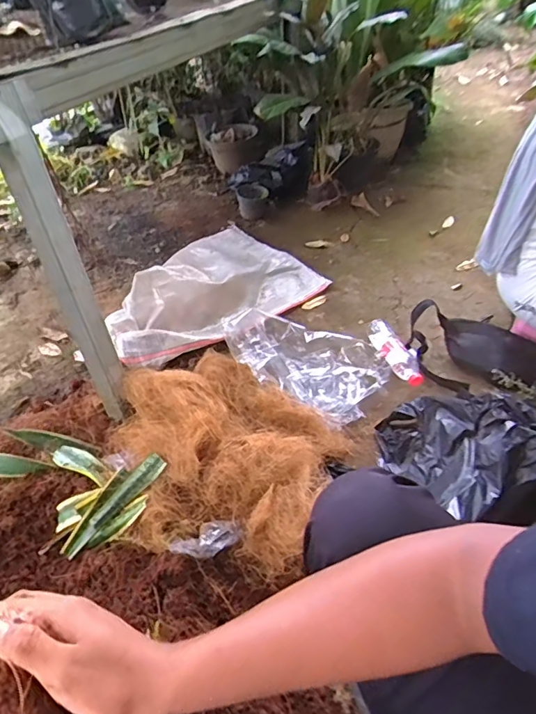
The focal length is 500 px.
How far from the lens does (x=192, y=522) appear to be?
2.921 feet

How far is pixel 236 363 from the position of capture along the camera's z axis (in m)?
1.18

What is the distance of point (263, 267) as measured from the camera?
1.62m

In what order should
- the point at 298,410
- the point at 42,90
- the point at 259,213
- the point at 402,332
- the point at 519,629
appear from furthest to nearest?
the point at 259,213 > the point at 402,332 > the point at 298,410 > the point at 42,90 > the point at 519,629

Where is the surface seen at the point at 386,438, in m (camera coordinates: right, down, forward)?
(0.261, 0.180, 1.091)

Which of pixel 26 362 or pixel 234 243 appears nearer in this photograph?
pixel 26 362

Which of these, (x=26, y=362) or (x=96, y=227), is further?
(x=96, y=227)

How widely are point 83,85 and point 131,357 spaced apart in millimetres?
622

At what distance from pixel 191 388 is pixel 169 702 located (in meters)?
0.70

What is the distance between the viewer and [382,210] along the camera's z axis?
2011 mm

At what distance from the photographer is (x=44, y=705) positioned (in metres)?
0.32

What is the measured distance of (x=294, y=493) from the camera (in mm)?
892

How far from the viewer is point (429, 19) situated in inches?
74.14

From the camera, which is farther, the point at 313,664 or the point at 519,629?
the point at 313,664

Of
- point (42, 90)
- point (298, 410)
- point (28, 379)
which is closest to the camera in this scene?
point (42, 90)

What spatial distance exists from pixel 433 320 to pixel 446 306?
28.3cm

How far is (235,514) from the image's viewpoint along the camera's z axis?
89.2 centimetres

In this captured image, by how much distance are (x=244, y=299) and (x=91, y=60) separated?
733 mm

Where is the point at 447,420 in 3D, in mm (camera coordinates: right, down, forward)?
(371, 132, 1027)

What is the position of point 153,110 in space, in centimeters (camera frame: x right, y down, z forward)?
(-51.0, -110.0, 221.2)

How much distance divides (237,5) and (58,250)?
0.93m

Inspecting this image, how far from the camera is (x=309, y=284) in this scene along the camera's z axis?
1536 millimetres

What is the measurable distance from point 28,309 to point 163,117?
1188 millimetres
